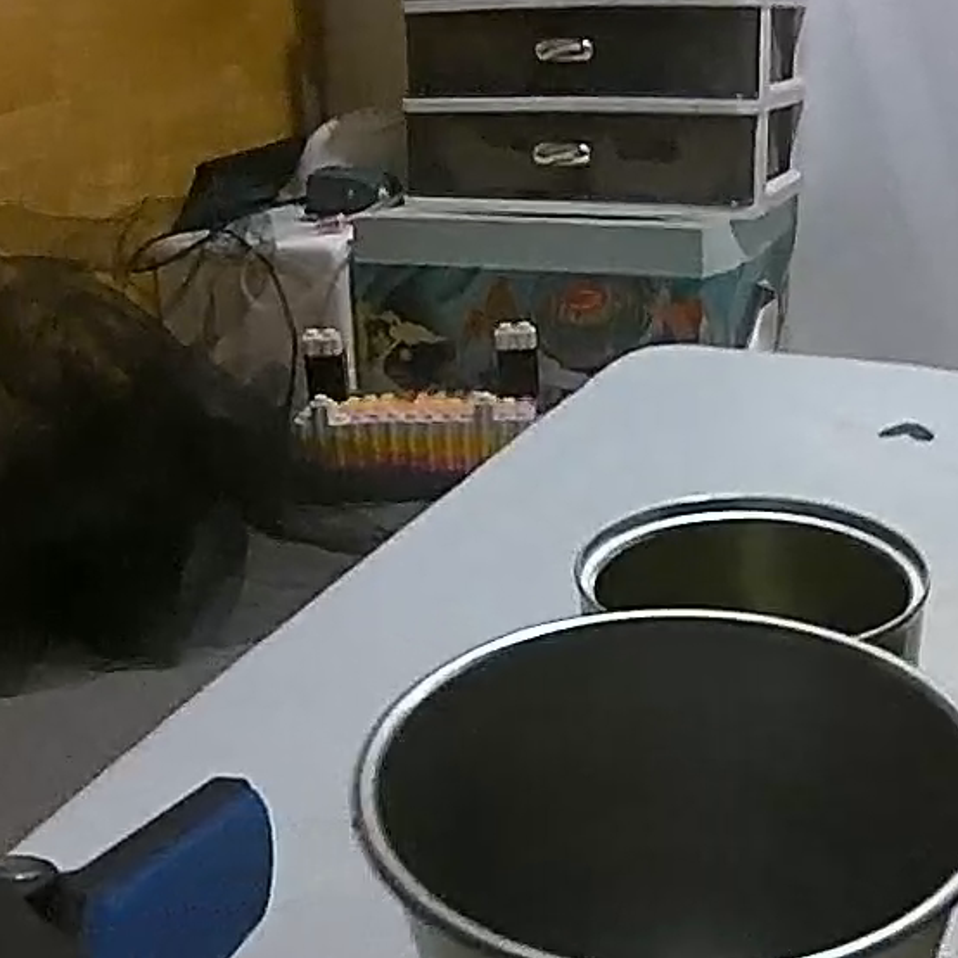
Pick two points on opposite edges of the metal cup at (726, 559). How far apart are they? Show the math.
Physical size ≈ 7.2 cm
Endpoints: (596, 538), (926, 593)
Size in pixels = √((926 − 596)² + (593 − 538)²) = 335 px
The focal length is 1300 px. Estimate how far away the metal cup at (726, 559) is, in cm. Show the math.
Distance = focal length × physical size ÷ size in pixels = 1300 × 7.2 ÷ 335 = 27.9 cm
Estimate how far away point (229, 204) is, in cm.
117.1
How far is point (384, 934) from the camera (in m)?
0.281
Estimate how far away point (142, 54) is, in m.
1.082
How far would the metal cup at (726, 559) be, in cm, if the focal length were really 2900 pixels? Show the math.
Distance = focal length × physical size ÷ size in pixels = 2900 × 7.2 ÷ 335 = 62.3 cm
